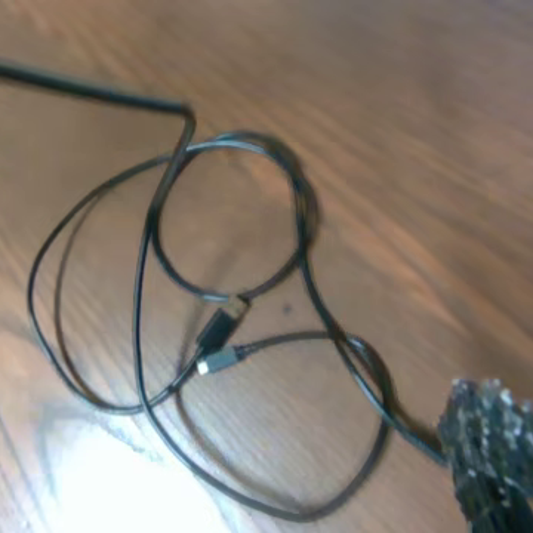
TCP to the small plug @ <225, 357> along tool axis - 183 mm
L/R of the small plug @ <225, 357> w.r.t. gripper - right
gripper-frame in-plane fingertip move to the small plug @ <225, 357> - right: 15 mm, then down: 111 mm
